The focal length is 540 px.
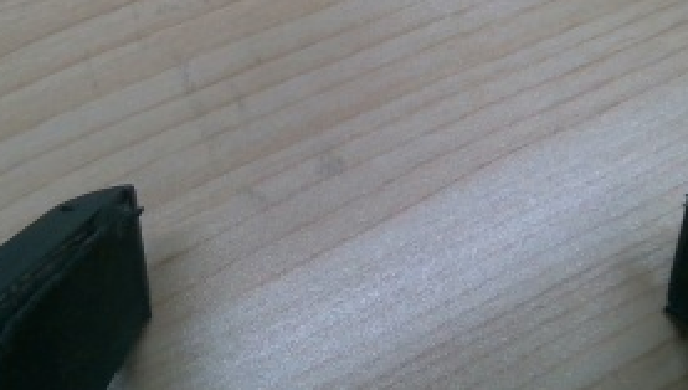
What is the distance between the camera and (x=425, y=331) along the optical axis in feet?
0.313

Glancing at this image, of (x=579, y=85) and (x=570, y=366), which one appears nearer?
(x=570, y=366)

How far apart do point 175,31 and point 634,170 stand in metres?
0.105

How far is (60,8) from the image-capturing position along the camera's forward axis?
0.128 m

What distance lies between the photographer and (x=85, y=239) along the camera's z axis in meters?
0.072

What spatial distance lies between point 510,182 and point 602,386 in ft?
0.129

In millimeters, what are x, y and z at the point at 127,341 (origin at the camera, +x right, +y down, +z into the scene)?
(-35, 24, 89)

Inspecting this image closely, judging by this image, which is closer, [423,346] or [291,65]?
[423,346]

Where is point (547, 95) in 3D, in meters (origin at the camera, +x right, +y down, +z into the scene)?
(0.044, -0.021, 0.115)

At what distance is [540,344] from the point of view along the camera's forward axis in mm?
94

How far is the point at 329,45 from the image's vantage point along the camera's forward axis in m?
0.122

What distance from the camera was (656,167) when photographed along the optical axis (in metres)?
0.107

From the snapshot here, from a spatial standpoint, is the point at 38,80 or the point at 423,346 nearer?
the point at 423,346

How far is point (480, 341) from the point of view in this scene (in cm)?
9.5

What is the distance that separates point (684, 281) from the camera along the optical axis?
8.4cm

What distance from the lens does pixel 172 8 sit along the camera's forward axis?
0.417ft

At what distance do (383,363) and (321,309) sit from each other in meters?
0.014

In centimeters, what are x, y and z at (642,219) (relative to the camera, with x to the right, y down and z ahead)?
(5.7, 0.5, 10.3)

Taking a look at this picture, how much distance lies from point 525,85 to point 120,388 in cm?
9.9

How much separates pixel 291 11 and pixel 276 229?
0.180ft
